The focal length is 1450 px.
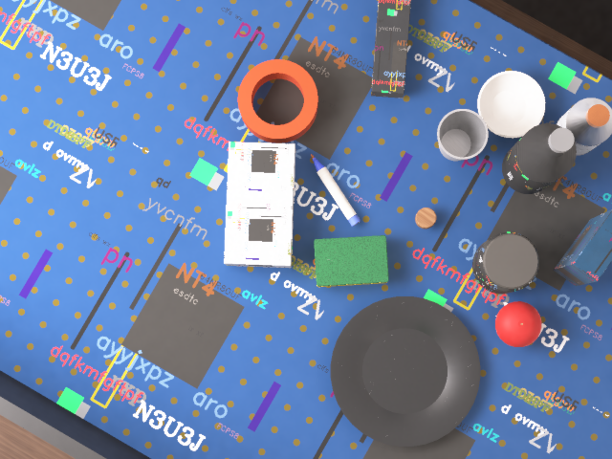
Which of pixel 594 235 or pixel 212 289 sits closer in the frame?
pixel 594 235

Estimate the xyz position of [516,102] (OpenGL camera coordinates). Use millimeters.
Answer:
(308, 185, -2123)

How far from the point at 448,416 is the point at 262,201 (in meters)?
0.408

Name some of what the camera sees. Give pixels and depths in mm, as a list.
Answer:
- marker [336, 192]: 2104 mm
- jar [506, 263]: 1988 mm

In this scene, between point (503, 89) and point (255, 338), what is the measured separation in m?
0.513

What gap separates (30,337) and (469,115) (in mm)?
707

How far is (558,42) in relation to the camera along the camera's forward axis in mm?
2903

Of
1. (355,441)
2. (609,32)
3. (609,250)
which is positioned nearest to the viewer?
(609,250)

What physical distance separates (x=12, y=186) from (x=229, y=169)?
328mm

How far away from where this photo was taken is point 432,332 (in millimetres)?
2096

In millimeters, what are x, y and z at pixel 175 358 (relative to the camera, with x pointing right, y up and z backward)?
(-189, -186, -2103)

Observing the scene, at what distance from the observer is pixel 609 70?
9.507 feet

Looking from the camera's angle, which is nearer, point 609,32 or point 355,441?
point 355,441

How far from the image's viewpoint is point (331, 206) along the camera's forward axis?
83.39 inches

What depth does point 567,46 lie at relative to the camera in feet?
9.522

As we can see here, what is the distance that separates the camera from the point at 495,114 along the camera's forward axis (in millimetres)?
2122

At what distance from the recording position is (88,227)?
6.953ft

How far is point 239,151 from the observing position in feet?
6.763
